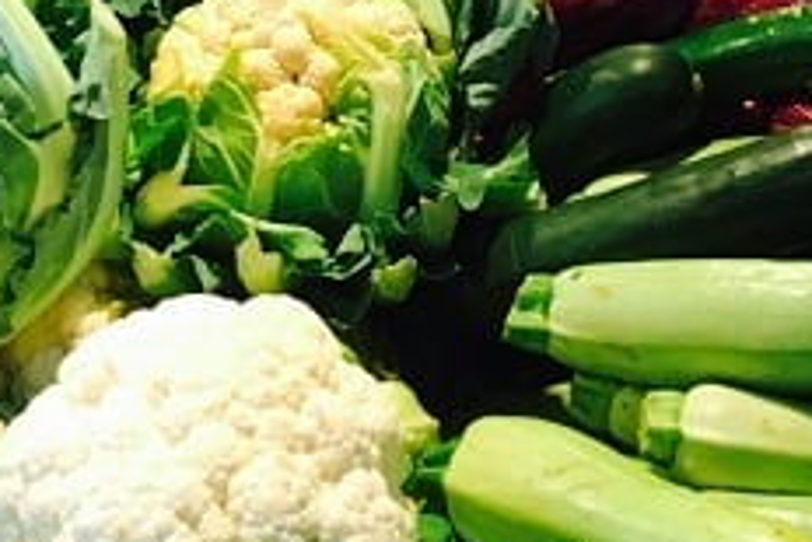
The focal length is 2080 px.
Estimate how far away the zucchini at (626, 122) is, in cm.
186.9
